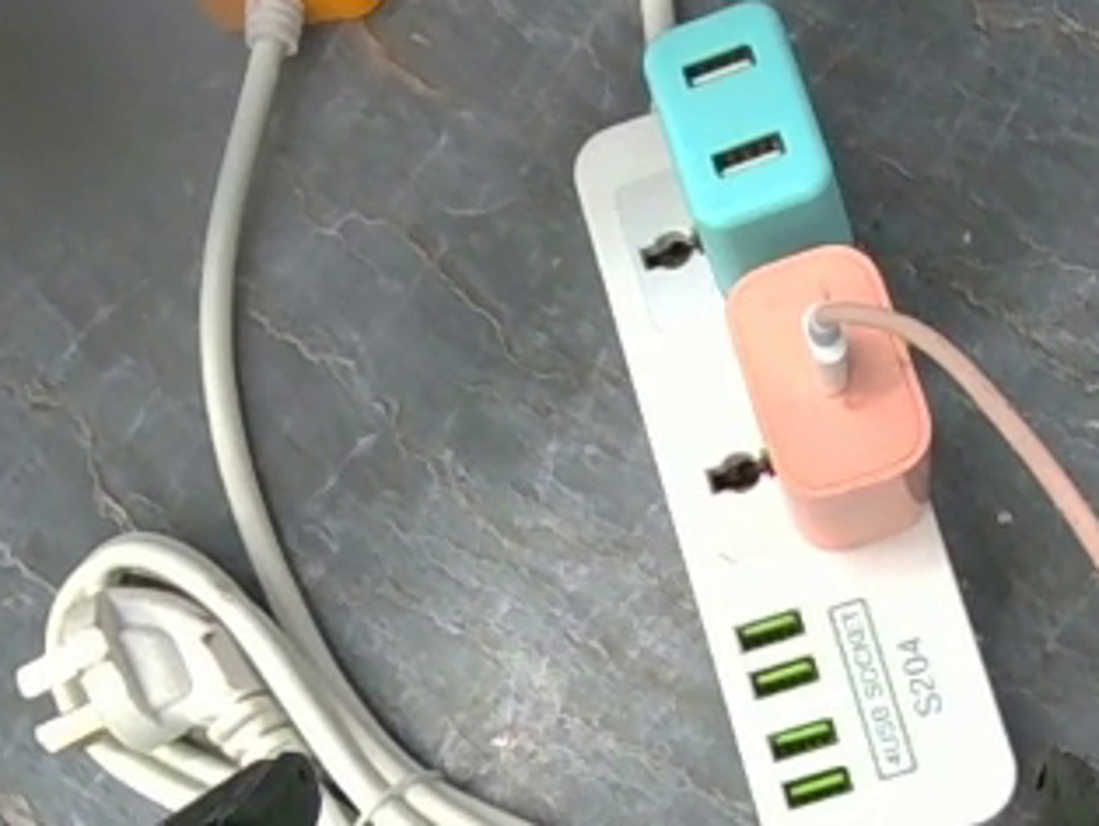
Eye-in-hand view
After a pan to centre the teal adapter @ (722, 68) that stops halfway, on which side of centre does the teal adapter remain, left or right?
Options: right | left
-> right
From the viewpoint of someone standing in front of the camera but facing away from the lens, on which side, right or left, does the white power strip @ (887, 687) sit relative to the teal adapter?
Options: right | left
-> right
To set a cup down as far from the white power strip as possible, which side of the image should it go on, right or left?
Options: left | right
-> left
